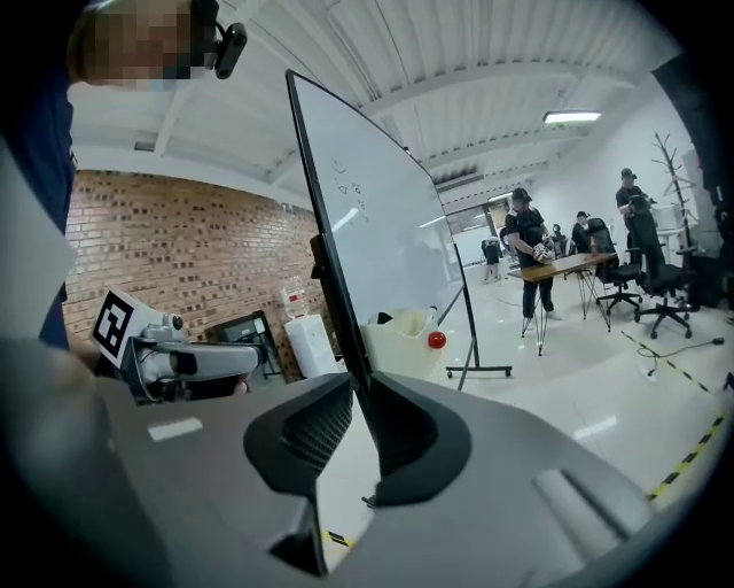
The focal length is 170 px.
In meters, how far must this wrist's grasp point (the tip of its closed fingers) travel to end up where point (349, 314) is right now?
0.175

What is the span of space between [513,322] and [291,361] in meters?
2.498

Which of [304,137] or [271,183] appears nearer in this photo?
[304,137]

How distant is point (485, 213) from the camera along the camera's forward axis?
13.174 ft

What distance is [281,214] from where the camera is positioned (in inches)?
74.33

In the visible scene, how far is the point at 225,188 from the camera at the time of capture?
1246 mm

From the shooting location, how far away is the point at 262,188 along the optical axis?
5.459 ft

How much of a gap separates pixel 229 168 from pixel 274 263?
1156 millimetres

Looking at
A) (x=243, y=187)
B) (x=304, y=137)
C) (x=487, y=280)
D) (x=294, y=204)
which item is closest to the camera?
(x=304, y=137)

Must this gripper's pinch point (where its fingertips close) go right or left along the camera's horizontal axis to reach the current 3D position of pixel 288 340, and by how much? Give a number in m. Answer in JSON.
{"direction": "left", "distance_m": 0.796}

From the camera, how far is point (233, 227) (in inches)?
51.65

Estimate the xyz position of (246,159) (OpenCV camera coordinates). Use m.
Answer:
(-1.330, -1.445, 1.392)

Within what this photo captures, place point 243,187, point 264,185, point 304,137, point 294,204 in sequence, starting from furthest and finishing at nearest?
point 294,204, point 264,185, point 243,187, point 304,137

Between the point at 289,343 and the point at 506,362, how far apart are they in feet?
6.501

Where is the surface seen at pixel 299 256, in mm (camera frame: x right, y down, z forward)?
(-840, -426, 2054)

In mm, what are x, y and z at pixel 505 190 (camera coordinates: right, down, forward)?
(3646, -2669, 3487)

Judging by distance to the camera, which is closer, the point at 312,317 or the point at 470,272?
the point at 312,317

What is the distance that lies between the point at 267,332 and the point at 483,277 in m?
4.574

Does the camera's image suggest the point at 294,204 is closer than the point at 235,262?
No

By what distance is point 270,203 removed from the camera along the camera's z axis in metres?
1.749

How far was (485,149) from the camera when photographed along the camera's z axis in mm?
1980

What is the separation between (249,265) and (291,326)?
697 millimetres

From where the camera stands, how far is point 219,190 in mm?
1191

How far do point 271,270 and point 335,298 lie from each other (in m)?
1.671

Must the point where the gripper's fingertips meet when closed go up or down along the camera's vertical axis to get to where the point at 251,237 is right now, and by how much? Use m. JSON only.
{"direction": "up", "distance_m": 0.582}

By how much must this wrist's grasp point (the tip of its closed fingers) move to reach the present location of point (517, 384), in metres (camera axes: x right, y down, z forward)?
(1.006, 0.567, 0.747)

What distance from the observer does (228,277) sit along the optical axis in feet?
4.037
